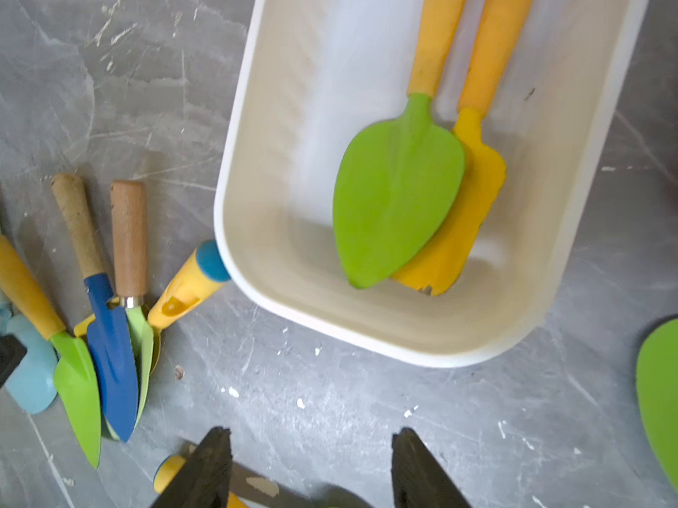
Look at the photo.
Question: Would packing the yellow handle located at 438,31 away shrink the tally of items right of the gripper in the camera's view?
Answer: yes

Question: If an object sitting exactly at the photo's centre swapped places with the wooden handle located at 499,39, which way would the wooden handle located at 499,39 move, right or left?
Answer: left

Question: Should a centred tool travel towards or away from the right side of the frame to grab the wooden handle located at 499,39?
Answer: towards

